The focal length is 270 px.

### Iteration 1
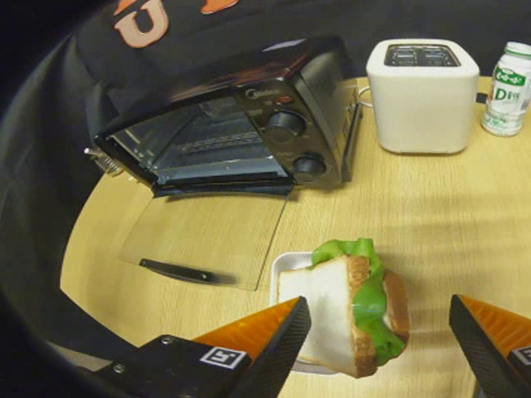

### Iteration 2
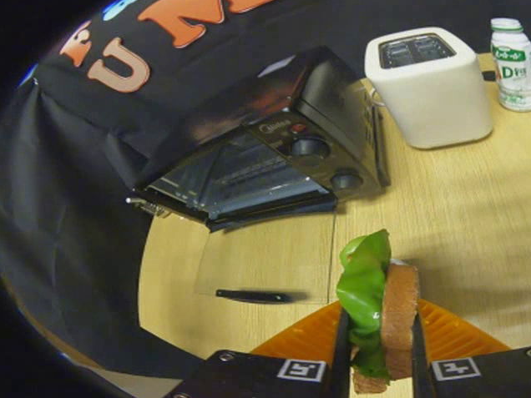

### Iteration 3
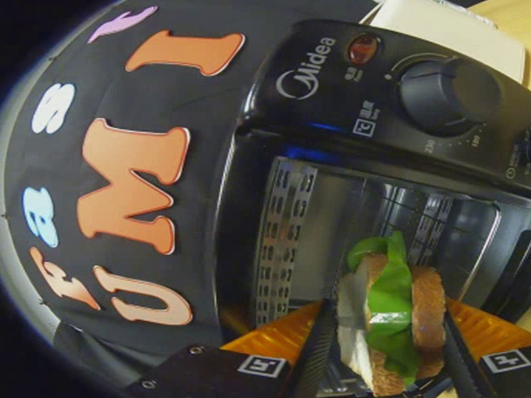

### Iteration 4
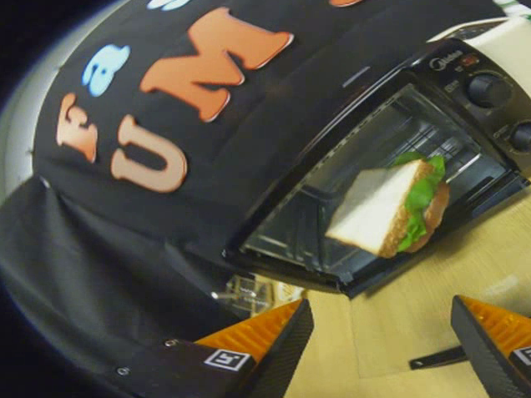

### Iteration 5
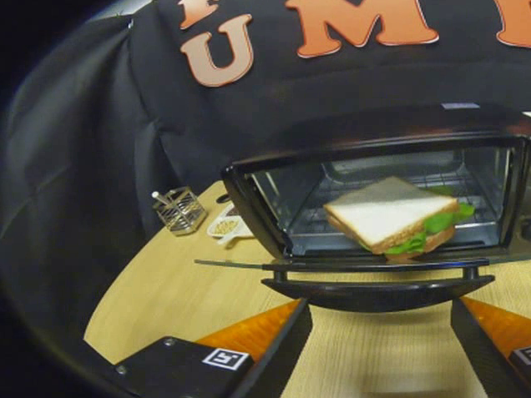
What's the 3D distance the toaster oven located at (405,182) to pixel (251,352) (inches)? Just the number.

12

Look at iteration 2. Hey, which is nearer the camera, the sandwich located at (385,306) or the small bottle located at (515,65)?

sandwich

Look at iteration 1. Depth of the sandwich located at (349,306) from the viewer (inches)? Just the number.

5

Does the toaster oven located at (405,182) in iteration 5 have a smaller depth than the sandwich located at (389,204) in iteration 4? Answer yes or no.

no

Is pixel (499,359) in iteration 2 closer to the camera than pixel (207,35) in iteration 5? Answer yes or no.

yes

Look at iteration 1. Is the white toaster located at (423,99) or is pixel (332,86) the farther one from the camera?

pixel (332,86)

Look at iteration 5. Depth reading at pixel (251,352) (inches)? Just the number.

4

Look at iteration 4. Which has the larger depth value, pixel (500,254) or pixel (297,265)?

pixel (297,265)

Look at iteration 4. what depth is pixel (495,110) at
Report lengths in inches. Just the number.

6

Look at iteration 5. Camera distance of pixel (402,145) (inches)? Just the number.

8

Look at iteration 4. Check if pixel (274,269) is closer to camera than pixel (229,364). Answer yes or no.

no

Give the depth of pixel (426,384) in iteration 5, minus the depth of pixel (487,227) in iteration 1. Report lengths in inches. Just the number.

-2

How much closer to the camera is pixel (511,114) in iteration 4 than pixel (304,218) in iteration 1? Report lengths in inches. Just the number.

7

